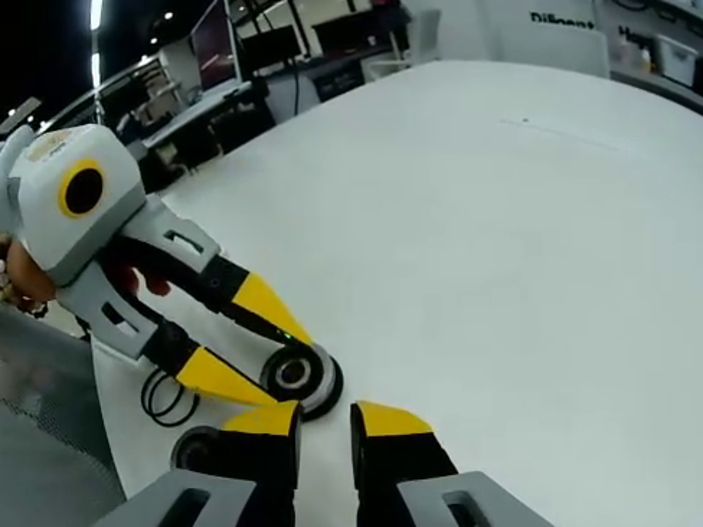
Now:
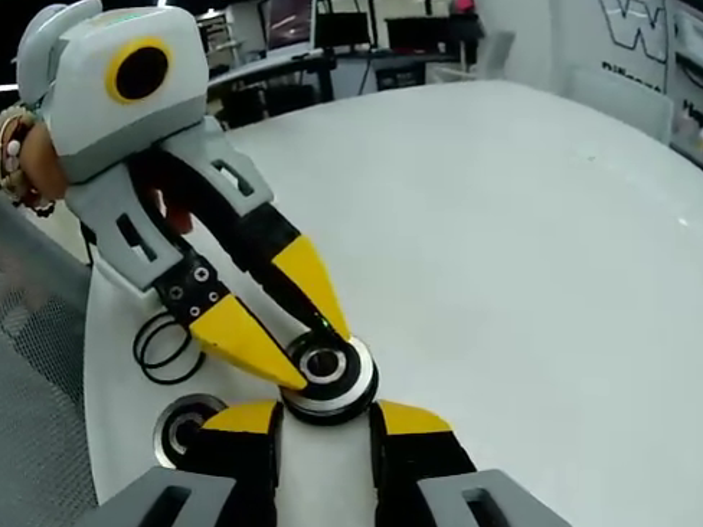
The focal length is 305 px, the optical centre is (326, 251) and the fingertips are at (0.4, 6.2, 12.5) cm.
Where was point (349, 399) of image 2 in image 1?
[316, 398]
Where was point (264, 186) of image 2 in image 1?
[211, 242]
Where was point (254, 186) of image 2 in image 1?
[202, 244]
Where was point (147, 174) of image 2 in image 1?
[117, 261]
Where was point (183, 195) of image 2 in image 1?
[153, 265]
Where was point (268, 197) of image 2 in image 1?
[217, 250]
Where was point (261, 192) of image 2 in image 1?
[209, 247]
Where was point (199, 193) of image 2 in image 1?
[162, 267]
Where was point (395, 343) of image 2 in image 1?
[355, 339]
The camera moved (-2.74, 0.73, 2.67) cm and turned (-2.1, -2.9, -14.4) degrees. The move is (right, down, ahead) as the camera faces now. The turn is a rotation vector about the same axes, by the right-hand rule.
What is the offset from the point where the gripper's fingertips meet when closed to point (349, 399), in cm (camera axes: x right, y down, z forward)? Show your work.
Same point in image 1: (316, 398)
Lens distortion: too large to triangulate
Depth ≈ 10.9 cm
Right of the camera ≈ 0.9 cm
Down from the camera ≈ 5.8 cm
Offset = (right, down, depth) - fingertips = (0.9, 5.8, 10.9) - (0.4, 6.2, 12.5) = (0.5, -0.4, -1.6) cm
Between the fingers? yes
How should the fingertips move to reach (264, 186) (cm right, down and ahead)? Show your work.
Same point in image 1: (211, 242)
Lens distortion: too large to triangulate
Depth ≈ 13.3 cm
Right of the camera = (x - centre x) × depth / focal length = (264 - 326) × 13.3 / 305 = -2.7 cm
Down from the camera = (y - centre y) × depth / focal length = (186 - 251) × 13.3 / 305 = -2.8 cm
Offset = (right, down, depth) - fingertips = (-2.7, -2.8, 13.3) - (0.4, 6.2, 12.5) = (-3.1, -9.0, 0.8) cm
Between the fingers? no
